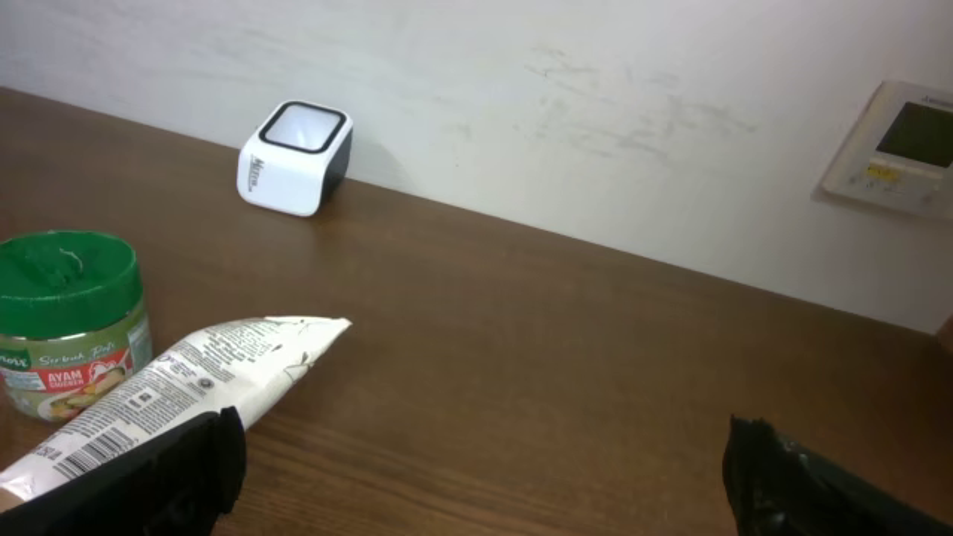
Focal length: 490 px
(1) If I wanted my jaws lined up with the green round lid, how far would I slide sideways? Answer in a sentence.
Solution: For the fingers to line up with the green round lid, the hand should shift 19.6 cm to the left.
(2) If we only count the gripper's forward direction, how far is the green round lid from the fingertips? Answer in a sentence.
Solution: For the fingertips to be even with the green round lid, the arm must advance 13.5 cm.
